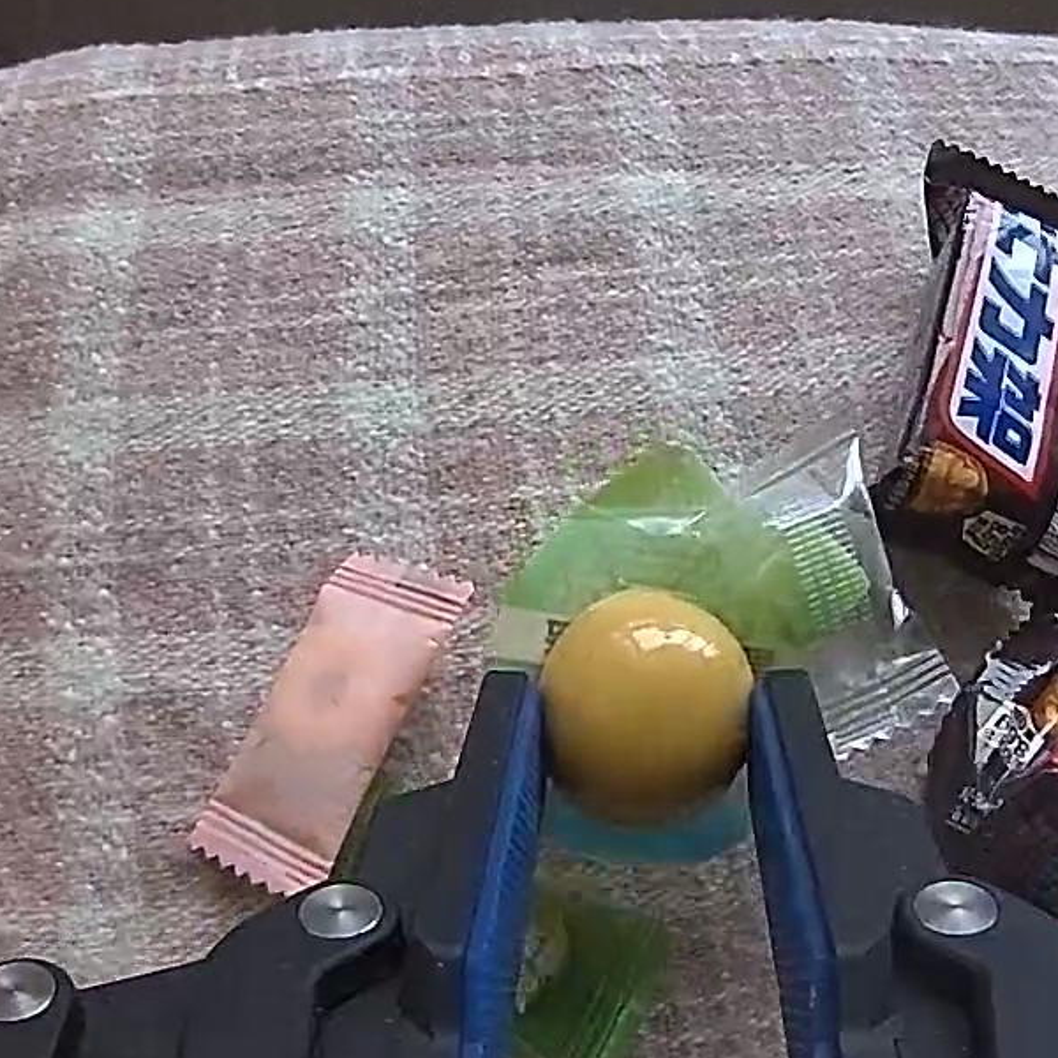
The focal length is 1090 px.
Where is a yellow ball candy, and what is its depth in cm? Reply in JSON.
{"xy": [642, 683], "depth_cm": 11.6}
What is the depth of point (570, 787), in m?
0.117
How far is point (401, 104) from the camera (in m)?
0.192
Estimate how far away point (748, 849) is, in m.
0.142
